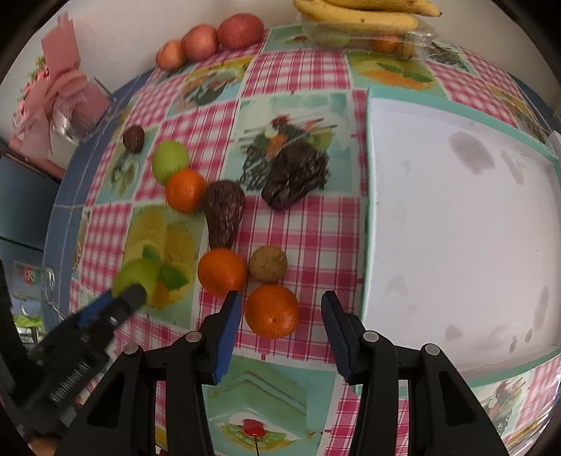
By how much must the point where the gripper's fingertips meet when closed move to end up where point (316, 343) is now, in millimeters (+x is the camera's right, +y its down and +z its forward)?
(24, 34, 5)

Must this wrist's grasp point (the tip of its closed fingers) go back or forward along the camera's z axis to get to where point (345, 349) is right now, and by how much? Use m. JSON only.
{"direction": "back", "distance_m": 0.061}

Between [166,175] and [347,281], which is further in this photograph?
[166,175]

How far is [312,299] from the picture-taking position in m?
0.14

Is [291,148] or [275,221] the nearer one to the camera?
[291,148]

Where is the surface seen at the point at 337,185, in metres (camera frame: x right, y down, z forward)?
(0.044, -0.042, 0.155)

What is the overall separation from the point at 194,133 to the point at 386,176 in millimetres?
201

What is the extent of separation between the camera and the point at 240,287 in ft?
0.45

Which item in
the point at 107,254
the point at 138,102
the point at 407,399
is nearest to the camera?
the point at 407,399

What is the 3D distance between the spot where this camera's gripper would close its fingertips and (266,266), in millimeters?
23

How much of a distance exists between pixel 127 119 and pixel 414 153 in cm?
43.3

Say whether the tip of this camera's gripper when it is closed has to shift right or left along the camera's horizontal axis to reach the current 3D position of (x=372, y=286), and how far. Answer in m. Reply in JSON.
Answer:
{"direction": "right", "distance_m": 0.061}

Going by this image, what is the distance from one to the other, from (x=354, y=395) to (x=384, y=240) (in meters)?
0.11

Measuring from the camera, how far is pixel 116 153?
251mm

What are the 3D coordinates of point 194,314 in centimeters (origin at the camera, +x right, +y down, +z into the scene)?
(-6.9, 6.0, 16.0)

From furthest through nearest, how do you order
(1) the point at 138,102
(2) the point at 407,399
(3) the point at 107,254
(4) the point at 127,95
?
(4) the point at 127,95 → (1) the point at 138,102 → (3) the point at 107,254 → (2) the point at 407,399

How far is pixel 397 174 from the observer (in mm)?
141

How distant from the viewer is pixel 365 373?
5.9cm

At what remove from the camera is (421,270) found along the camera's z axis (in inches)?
4.90

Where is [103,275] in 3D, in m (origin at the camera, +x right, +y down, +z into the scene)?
(-0.219, 0.043, 0.199)

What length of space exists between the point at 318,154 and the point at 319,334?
12.2 centimetres

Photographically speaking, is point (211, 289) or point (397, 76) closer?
point (211, 289)

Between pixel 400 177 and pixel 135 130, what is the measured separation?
0.31 metres

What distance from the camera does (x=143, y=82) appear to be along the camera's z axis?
312 millimetres

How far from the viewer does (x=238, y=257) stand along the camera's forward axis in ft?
0.46

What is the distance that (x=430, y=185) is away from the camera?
13.3cm

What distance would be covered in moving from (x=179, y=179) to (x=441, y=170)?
0.706ft
